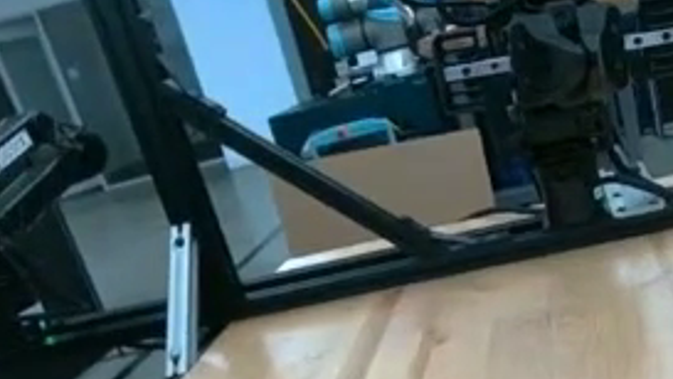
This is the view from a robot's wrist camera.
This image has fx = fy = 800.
What's the range from the camera to point (30, 67)? Tell me briefly.
Answer: 455.1 centimetres from the camera.
What's the range from the camera to point (444, 333)? Tell me briefly.
Answer: 61.8 centimetres from the camera.
What's the range from the camera to point (666, 203)? Tell me briefly.
Answer: 69.5 centimetres from the camera.
What's the range from the camera to point (543, 35)? Tell me briefly.
Answer: 53.9 centimetres from the camera.
What's the range from the camera to point (612, 185)? Tell me briefly.
Answer: 74.7 centimetres from the camera.
What's the range from the camera to point (200, 13)? Tell me briefly.
Answer: 485.8 centimetres from the camera.
